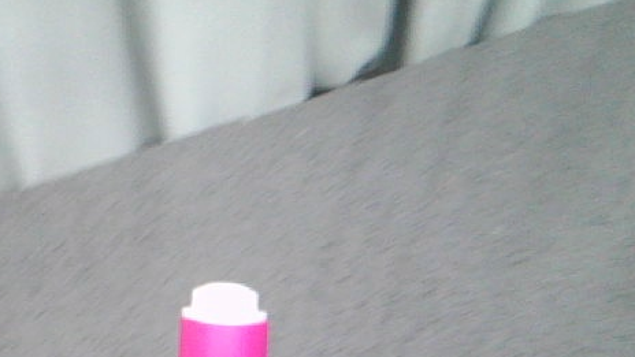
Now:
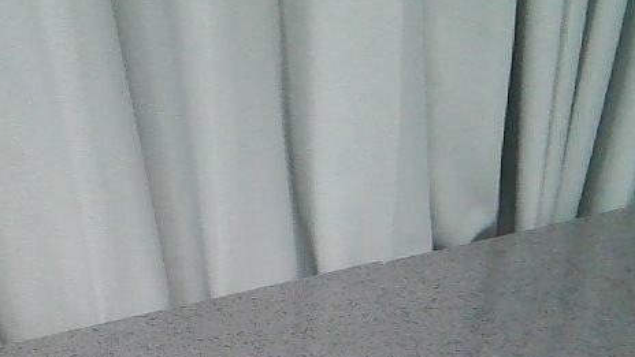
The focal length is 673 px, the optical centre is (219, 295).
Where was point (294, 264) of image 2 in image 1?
[132, 128]
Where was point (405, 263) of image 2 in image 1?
[273, 121]
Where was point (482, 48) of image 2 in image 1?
out of view
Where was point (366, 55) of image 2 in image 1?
out of view
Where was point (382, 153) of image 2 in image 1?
out of view
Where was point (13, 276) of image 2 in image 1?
out of view
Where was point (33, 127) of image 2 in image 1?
out of view
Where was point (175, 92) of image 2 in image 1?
out of view
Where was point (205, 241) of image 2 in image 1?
out of view
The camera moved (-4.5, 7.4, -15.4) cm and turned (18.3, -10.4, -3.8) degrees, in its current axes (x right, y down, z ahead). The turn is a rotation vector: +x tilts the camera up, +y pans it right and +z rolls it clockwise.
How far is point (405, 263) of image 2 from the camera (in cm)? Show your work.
Same point in image 1: (273, 121)
Lens distortion: small
Corrected for the turn = (273, 121) rotated by (-18.3, 10.4, 3.8) degrees = (401, 346)
Shift in y = 346 − 263 = 83 px
Pixels from centre = 346 − 295 = 51 px
Depth = (focal length × move down − pixels from centre × move ahead) ÷ shift = (673 × 7.4 − 51 × (-15.4)) ÷ 83 = (4980.2 − (-785.4)) ÷ 83 = 5765.6 ÷ 83 = 69.5 cm
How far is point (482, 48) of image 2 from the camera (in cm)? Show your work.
Same point in image 1: out of view, so can't triangulate
Depth by eye ≈ 65.5 cm
